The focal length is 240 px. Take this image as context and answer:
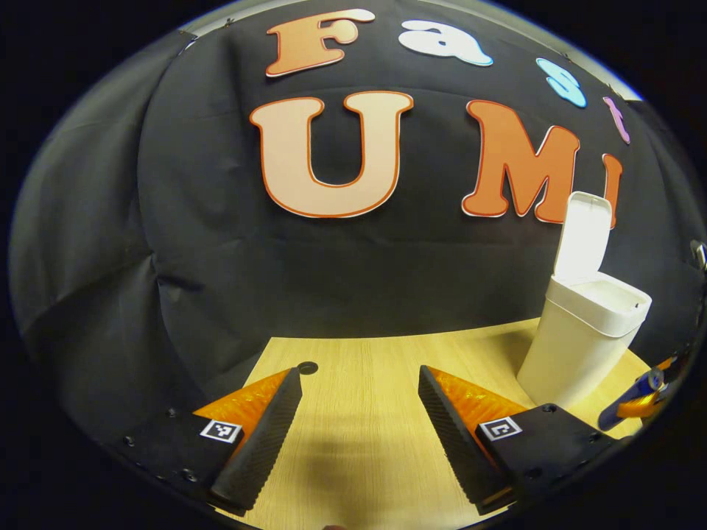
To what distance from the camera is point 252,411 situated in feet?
0.250

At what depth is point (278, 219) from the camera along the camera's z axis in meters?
0.455

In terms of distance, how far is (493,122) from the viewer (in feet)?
1.091

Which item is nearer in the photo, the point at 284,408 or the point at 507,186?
the point at 284,408

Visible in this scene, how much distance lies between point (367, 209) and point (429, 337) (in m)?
0.438

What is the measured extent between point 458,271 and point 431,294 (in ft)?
0.271

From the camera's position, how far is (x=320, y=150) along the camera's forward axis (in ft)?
1.286

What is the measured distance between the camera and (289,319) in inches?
21.93

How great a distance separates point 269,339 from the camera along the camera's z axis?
582mm

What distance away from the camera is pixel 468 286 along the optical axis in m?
0.478

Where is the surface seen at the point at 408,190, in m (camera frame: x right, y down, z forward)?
(0.102, -0.160, 0.416)

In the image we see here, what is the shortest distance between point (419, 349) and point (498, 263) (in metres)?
0.319

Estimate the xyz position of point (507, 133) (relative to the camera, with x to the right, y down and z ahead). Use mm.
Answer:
(316, -314, 339)

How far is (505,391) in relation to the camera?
38.1 cm

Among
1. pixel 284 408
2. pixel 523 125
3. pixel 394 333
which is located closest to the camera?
pixel 284 408

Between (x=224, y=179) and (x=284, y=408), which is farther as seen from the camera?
(x=224, y=179)

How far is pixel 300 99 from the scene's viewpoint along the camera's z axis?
0.336 meters

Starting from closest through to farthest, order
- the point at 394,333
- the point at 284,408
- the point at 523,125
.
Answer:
the point at 284,408 < the point at 523,125 < the point at 394,333

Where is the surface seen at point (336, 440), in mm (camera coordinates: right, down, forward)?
(-34, 353, 308)

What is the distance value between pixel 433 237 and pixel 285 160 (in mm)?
336

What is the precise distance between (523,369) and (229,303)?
707 mm

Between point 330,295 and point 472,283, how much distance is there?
1.051 feet
